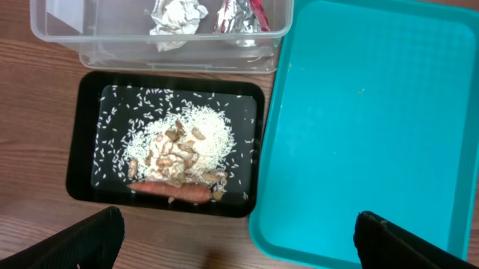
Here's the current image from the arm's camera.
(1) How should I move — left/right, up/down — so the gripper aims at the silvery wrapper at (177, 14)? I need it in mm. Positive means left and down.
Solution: (92, -75)
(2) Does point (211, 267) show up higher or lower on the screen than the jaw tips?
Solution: lower
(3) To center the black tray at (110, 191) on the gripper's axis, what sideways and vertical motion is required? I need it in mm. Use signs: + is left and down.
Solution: (200, 169)
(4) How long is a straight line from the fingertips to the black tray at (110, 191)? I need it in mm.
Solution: 345
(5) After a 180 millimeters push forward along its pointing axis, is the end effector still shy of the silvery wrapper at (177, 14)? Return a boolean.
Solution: true
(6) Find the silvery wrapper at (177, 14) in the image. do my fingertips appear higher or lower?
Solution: lower
